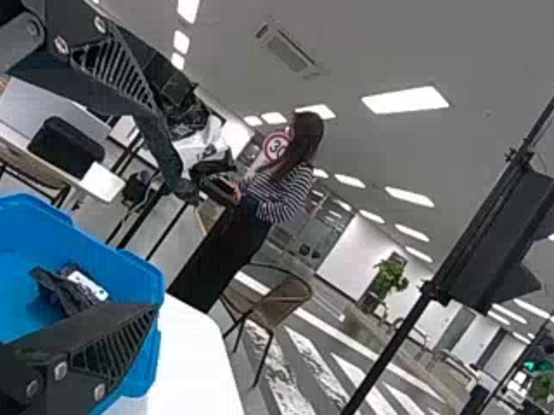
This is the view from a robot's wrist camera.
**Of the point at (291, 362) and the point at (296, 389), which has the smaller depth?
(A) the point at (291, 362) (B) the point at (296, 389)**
B

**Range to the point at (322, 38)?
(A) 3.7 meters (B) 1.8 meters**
A

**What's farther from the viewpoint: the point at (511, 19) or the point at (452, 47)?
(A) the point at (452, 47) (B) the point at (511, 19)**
A

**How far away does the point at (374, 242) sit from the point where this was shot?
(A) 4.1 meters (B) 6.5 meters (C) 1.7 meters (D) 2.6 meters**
B

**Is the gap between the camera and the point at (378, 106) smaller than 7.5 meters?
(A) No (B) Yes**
B

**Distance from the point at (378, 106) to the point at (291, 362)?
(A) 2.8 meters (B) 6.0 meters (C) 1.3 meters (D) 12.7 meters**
A

